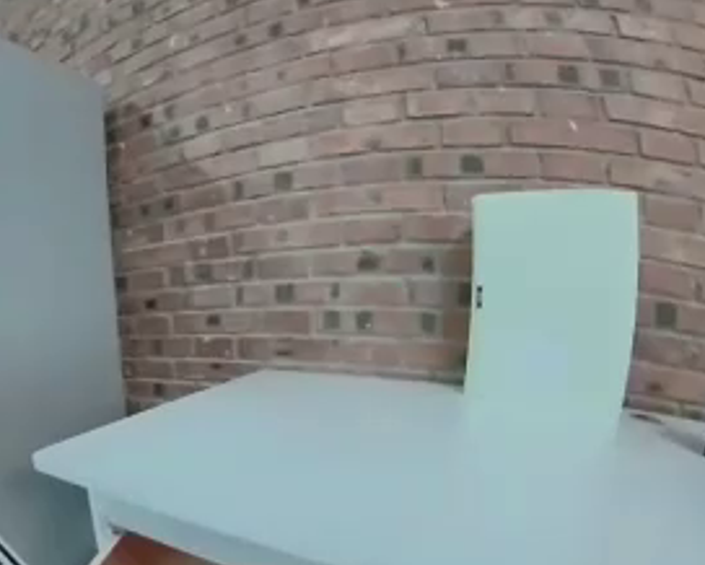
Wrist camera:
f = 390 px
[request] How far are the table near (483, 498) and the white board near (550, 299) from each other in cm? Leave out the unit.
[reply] 39.6
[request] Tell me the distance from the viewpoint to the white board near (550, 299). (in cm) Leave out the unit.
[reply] 62.7
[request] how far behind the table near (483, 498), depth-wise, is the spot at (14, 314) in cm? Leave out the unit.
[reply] 25.8
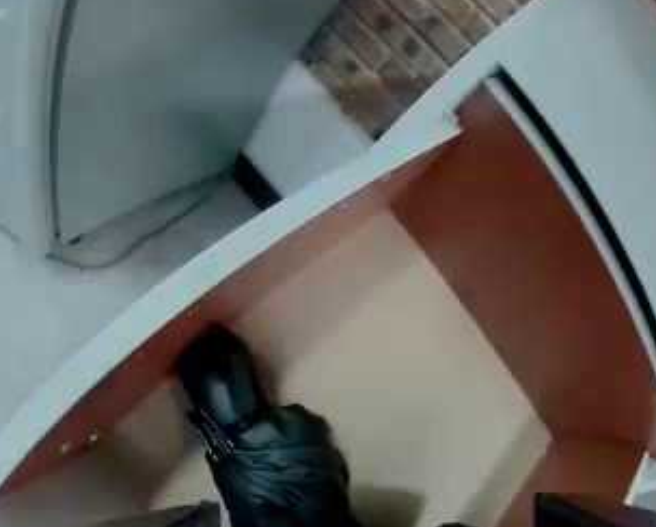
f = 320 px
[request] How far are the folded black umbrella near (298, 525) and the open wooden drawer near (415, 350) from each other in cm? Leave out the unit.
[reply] 14.6
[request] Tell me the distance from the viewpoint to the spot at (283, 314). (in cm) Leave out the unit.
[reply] 21.5
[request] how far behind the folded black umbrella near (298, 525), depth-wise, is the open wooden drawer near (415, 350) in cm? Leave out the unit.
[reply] 10.3
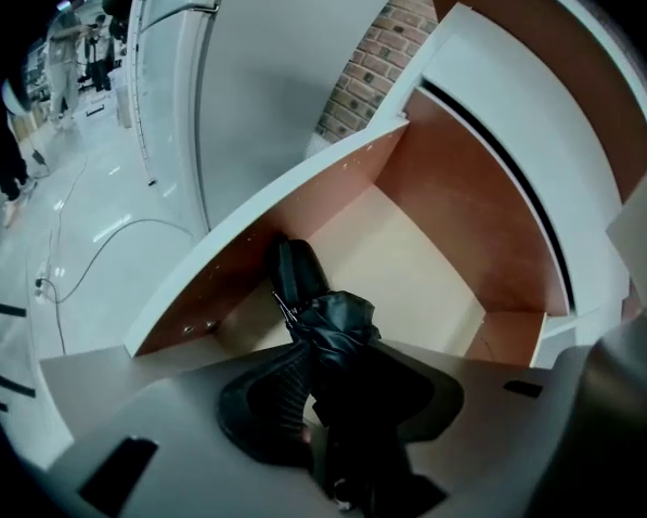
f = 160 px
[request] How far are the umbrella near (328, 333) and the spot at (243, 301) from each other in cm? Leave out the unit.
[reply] 11.4
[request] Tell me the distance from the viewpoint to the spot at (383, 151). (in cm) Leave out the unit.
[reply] 13.4
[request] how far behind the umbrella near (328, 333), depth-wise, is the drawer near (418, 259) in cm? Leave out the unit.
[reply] 9.6
